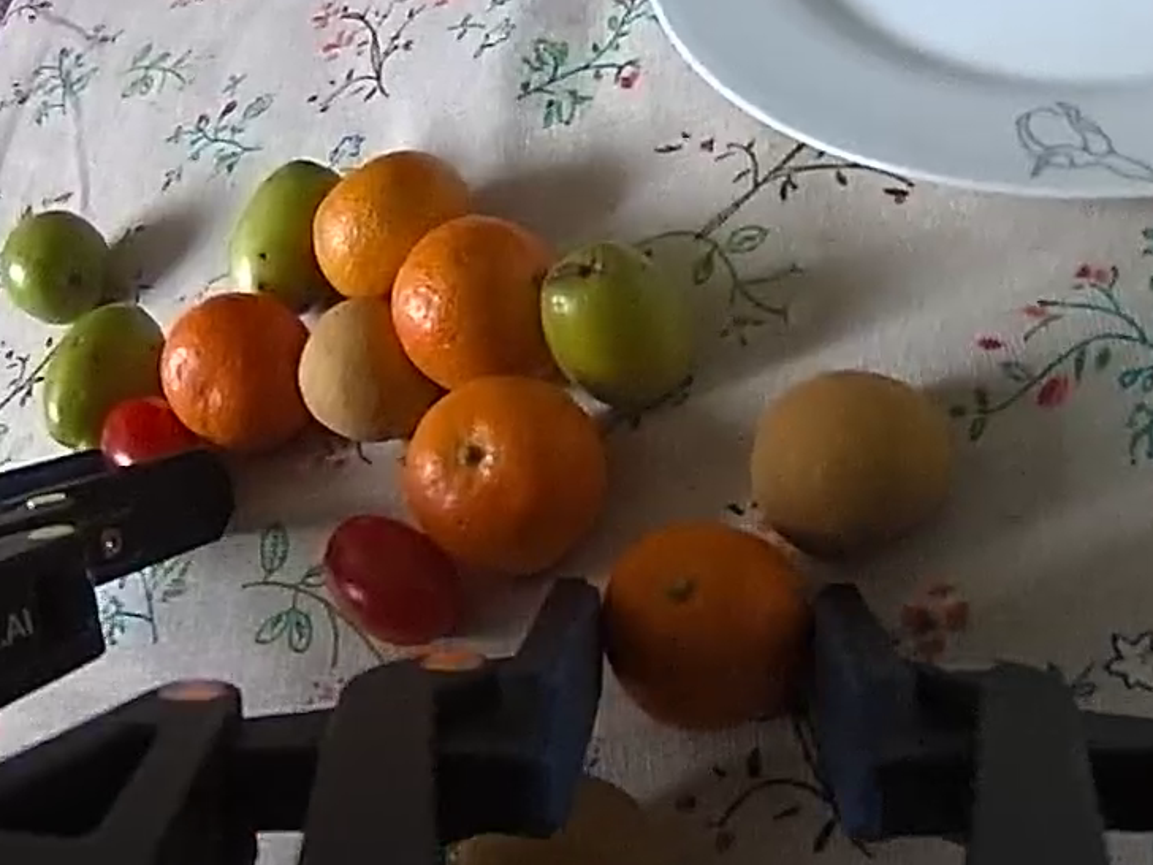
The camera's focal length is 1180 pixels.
When pixel columns are numbered from the left, which object has the smaller column index, the red cherry tomato at [393, 580] or the brown fruit at [851, 458]?
=> the red cherry tomato
Which way would a fan aimed from the brown fruit at [851, 458] at the red cherry tomato at [393, 580] push the air, left or right as seen by the camera?
=> left
